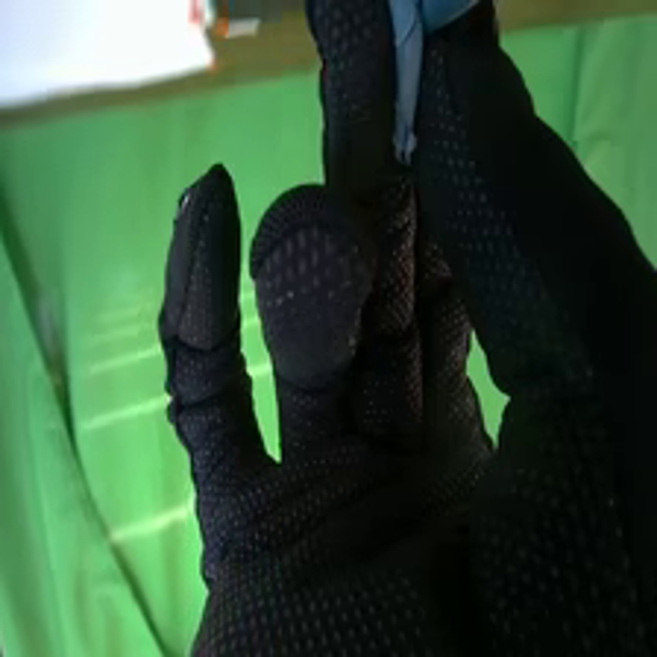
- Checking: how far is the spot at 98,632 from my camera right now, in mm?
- 844 mm.
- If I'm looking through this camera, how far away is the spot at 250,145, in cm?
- 76.4 cm.
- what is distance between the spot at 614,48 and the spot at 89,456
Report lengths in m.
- 1.422 m.
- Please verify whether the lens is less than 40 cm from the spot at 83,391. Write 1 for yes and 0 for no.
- 0
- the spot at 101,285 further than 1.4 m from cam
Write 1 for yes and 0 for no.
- 0
